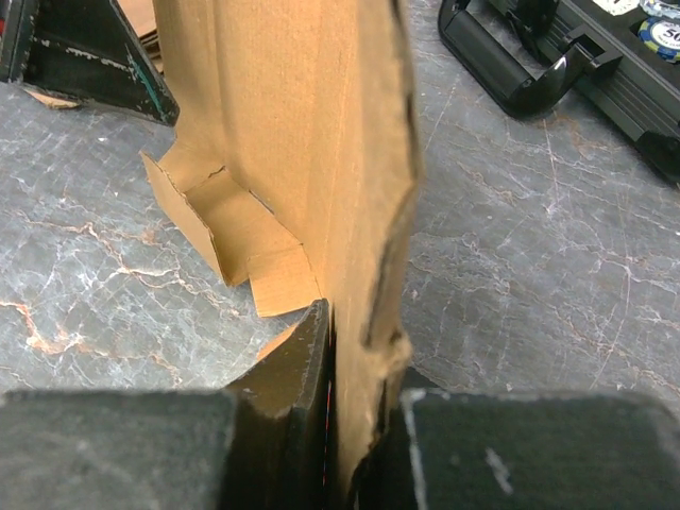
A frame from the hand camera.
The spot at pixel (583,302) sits 10.5 inches from the camera.
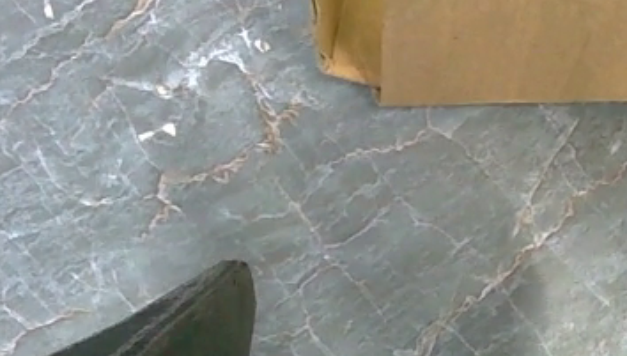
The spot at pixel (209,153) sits 7.9 inches from the camera.
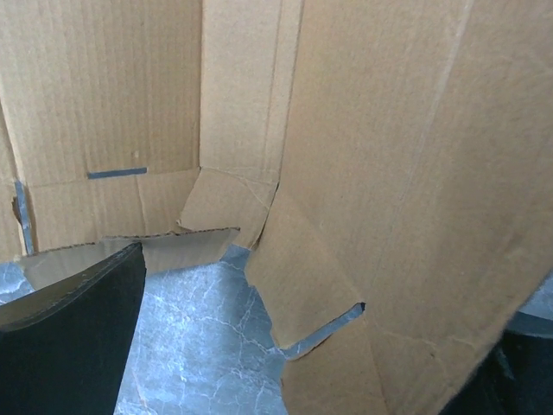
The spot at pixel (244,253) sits 7.9 inches from the camera.
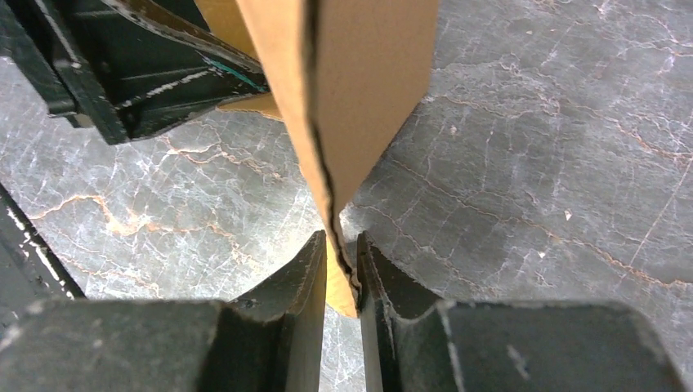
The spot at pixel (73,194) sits 10.2 inches from the camera.
